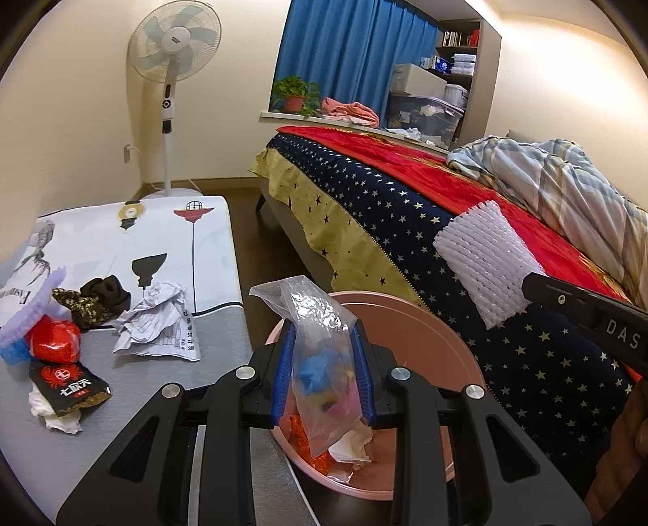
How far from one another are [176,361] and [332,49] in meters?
2.47

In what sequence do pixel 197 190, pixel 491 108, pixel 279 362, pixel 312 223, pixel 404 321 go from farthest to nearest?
pixel 491 108 → pixel 197 190 → pixel 312 223 → pixel 404 321 → pixel 279 362

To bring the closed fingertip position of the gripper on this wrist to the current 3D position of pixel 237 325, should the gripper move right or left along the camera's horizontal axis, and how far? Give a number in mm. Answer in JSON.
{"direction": "left", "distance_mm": 85}

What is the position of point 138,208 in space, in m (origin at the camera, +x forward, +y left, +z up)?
(0.372, 0.357, 0.107)

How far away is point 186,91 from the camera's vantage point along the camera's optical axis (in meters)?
0.97

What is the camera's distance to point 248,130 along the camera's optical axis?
1.30 m

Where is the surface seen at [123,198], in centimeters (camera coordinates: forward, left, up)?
(88.4, 96.7, 31.7)

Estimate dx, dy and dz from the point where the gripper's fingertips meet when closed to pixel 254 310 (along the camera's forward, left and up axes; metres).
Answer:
(0.632, 0.221, -0.111)

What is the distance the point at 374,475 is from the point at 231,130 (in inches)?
63.50

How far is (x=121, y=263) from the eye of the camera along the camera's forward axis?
0.27 meters

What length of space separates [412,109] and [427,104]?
182mm

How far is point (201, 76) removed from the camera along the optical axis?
0.95m

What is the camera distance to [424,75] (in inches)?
68.35

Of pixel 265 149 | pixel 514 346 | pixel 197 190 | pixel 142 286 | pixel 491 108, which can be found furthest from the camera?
pixel 491 108

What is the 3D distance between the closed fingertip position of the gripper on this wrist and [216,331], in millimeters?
141

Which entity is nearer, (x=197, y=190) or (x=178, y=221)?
(x=178, y=221)

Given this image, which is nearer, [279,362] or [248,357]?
[279,362]

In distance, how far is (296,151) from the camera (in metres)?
0.71

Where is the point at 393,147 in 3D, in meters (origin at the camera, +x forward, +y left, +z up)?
(0.869, -0.269, 0.453)

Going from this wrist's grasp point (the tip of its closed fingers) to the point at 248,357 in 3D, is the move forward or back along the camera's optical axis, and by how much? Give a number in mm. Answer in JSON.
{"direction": "forward", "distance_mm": 76}

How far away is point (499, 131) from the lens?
188.7 centimetres

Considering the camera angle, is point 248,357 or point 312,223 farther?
point 312,223

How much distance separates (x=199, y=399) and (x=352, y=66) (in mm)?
2527

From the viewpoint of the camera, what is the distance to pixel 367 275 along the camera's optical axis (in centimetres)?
42.5

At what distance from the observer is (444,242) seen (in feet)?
0.59

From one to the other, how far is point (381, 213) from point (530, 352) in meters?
0.29

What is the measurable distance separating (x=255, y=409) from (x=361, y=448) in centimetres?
42.2
